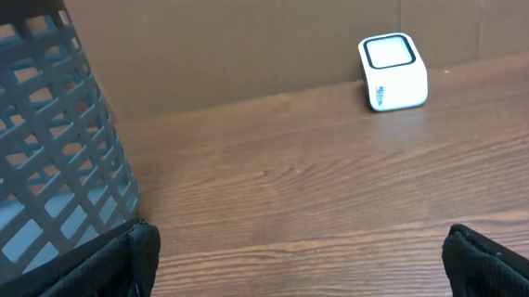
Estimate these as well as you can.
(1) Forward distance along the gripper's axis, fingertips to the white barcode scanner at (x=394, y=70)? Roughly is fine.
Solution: 38 cm forward.
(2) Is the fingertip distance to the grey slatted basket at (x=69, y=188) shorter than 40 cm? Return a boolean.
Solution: True
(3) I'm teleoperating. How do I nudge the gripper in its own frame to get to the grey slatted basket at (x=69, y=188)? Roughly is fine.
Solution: Shift 18 cm left, 8 cm down and 12 cm forward.
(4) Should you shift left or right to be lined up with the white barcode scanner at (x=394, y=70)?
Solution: Right, no doubt.
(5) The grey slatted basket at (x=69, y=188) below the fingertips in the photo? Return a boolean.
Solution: False.
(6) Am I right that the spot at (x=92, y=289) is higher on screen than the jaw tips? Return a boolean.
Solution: False.
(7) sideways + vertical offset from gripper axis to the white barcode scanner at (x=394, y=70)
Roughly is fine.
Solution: You'd move 15 cm right and 5 cm down.
